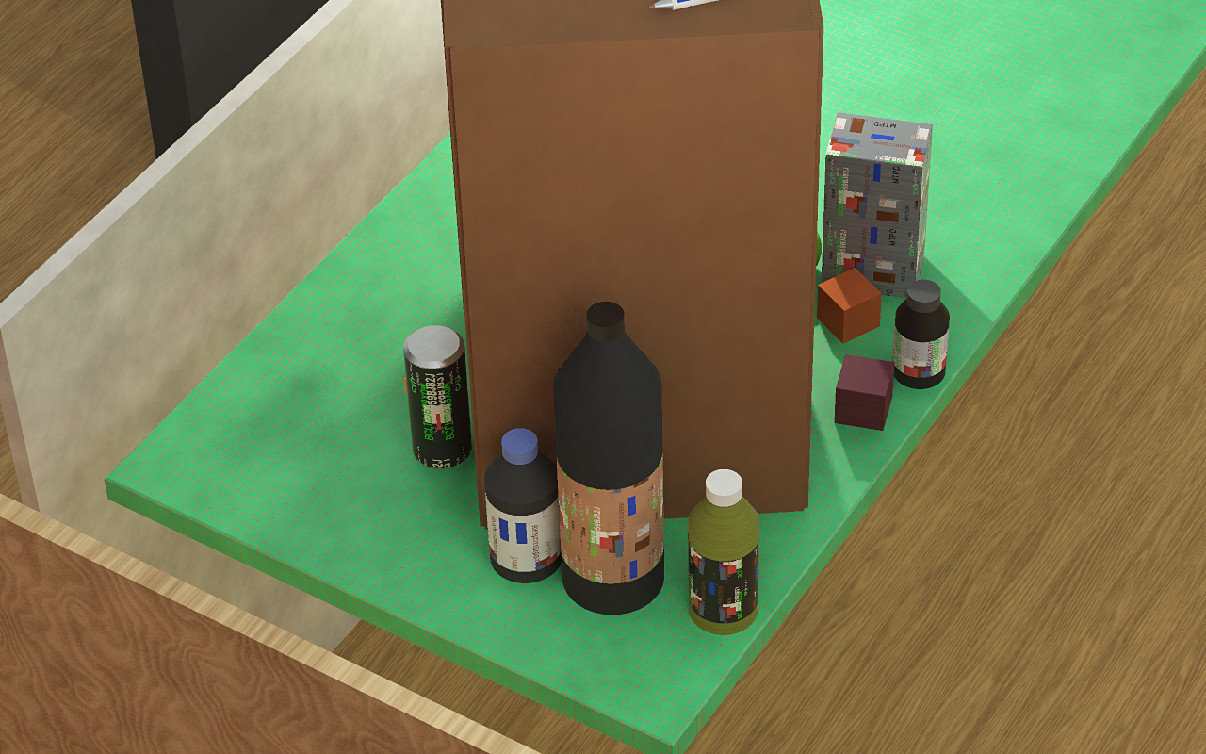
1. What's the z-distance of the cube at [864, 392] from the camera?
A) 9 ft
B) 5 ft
A
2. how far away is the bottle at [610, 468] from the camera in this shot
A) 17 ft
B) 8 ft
B
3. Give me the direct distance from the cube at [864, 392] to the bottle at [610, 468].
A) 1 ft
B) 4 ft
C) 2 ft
A
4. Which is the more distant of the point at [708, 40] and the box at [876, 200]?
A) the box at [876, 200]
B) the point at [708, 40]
A
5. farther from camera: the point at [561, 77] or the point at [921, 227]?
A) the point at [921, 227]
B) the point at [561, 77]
A
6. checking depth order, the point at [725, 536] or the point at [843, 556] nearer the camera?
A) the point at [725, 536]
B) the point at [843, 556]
A
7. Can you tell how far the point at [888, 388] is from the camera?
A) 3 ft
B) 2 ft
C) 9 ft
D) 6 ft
C
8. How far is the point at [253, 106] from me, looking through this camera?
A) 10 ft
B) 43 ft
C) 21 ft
A
